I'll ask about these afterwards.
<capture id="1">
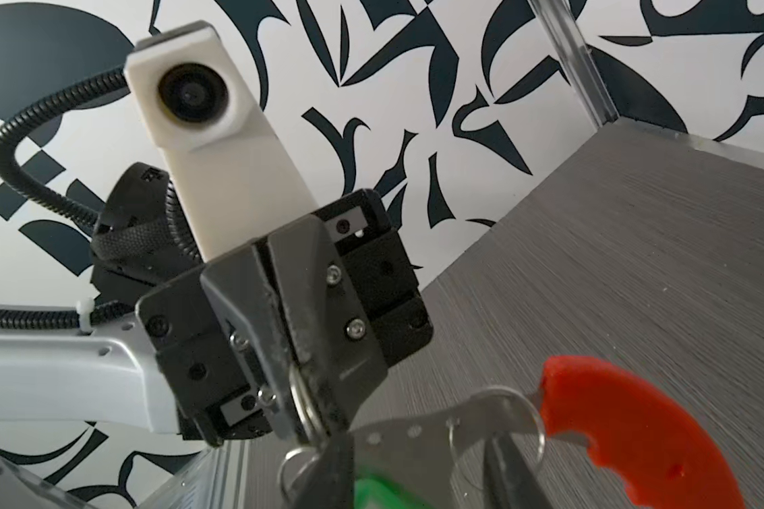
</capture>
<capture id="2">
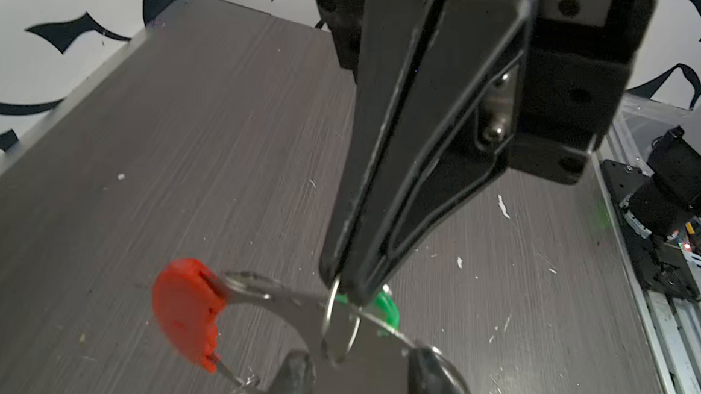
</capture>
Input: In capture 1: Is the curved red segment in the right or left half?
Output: right
